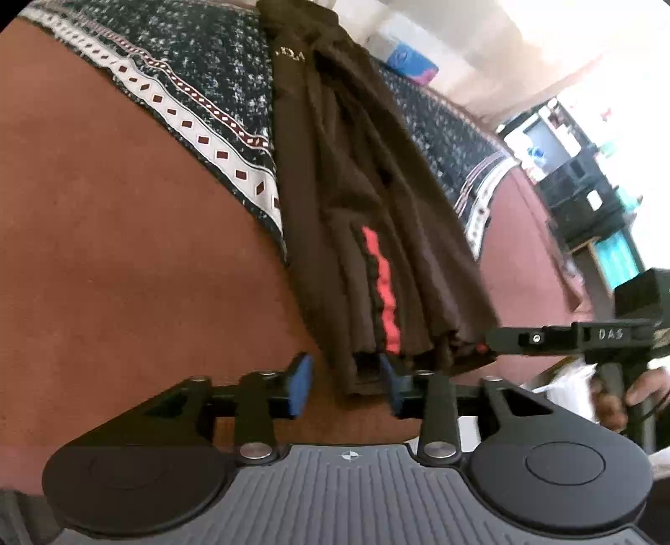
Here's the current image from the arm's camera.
Work out how far the spot at pixel [449, 476] is from the camera's viewpoint. I need it in mm. Answer: 51 millimeters
Which is farther out, the patterned blanket @ [201, 84] or the blue box @ [411, 63]? Answer: The blue box
Measure how far the dark brown garment @ [356, 218] and the blue box @ [411, 63] are from each other. I need it in mm. Answer: 477 millimeters
